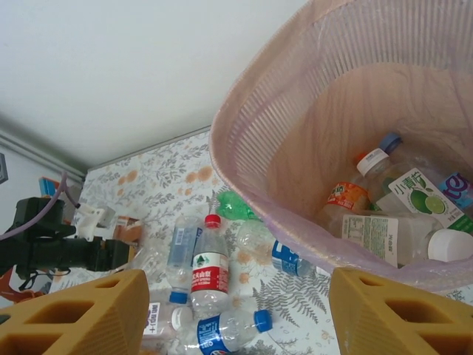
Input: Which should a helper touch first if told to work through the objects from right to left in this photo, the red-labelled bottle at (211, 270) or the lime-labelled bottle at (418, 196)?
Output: the lime-labelled bottle
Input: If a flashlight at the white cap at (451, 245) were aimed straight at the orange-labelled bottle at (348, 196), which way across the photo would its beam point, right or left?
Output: left
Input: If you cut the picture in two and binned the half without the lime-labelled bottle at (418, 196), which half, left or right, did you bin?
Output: left
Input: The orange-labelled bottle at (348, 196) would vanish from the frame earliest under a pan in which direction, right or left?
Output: left
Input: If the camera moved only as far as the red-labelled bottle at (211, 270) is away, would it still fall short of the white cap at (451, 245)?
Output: no
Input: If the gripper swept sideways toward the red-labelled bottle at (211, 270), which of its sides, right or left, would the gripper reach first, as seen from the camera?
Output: right
